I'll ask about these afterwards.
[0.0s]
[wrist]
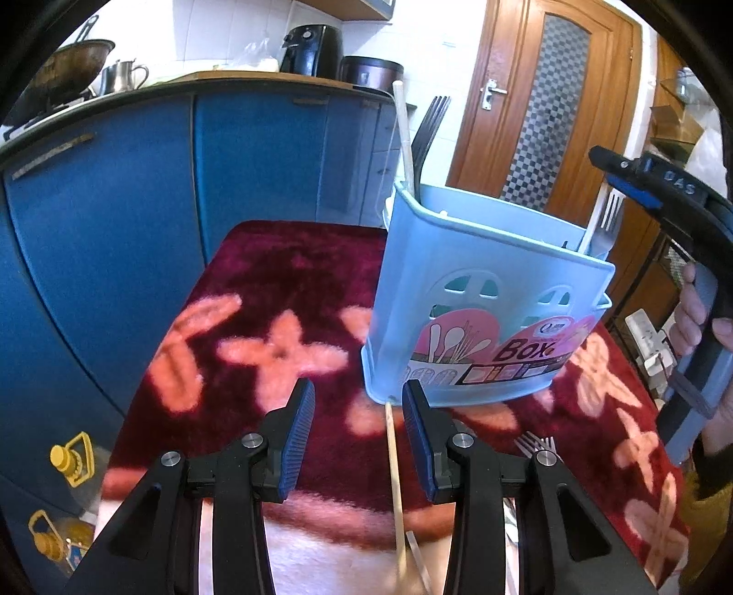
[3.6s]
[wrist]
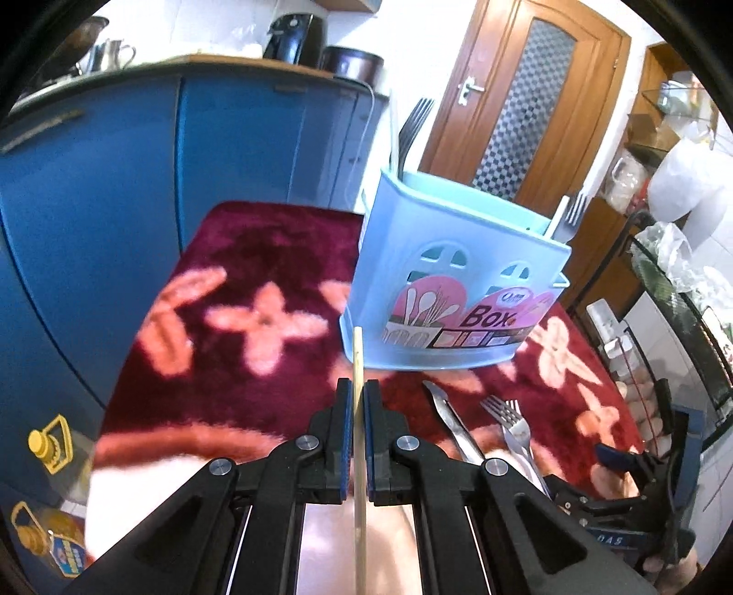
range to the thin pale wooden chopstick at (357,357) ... 5.2 inches.
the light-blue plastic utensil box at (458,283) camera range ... 6.8 inches.
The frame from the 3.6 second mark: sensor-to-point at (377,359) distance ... 8.7 inches.
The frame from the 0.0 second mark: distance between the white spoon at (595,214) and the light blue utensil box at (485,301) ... 6.1 inches.
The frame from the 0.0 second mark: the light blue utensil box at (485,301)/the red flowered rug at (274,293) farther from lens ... The red flowered rug.
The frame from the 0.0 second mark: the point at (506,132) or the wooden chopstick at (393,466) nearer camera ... The wooden chopstick at (393,466).
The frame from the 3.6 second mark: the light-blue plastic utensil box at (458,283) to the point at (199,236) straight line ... 11.7 inches.
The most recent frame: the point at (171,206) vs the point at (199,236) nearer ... The point at (199,236).
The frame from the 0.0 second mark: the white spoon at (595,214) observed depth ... 6.5 inches.
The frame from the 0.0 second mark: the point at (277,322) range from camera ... 9.6 inches.
